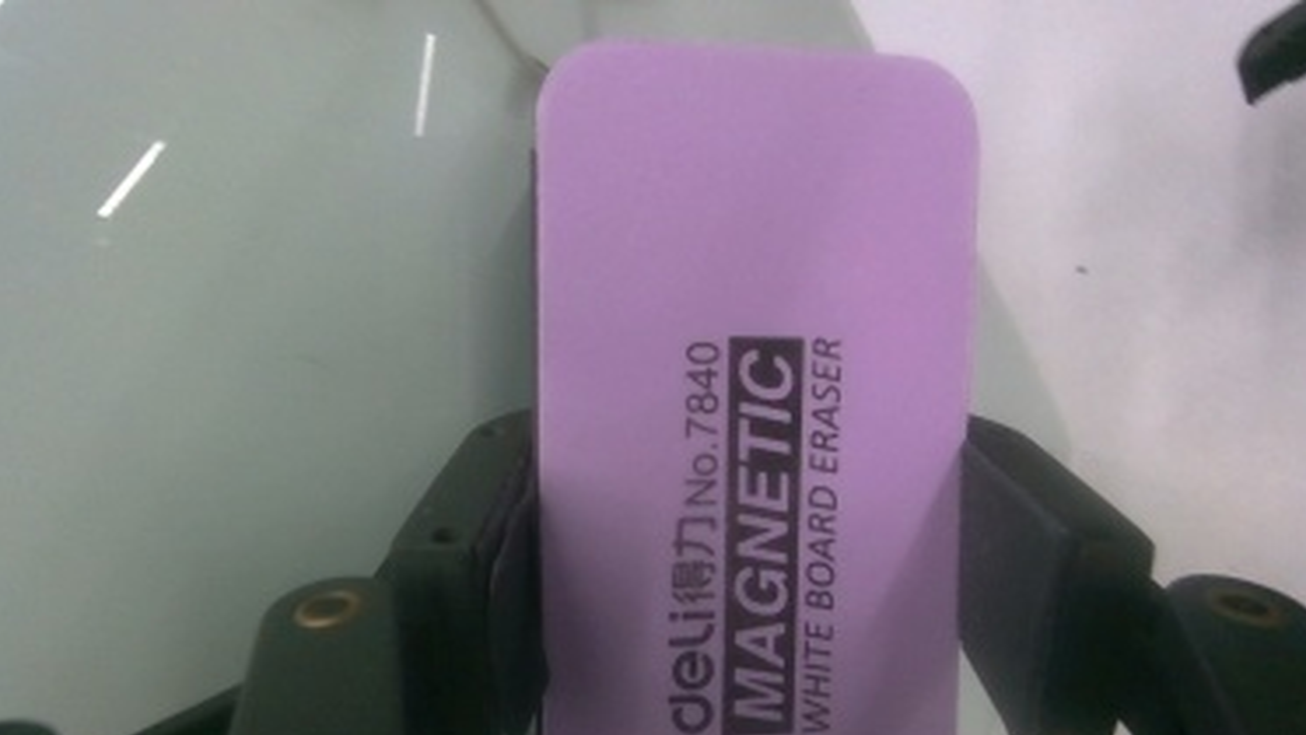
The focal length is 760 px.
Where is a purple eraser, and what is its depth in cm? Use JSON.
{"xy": [754, 187], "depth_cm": 8.4}
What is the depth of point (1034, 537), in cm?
7.4
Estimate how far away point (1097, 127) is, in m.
0.317
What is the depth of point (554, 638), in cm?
8.6
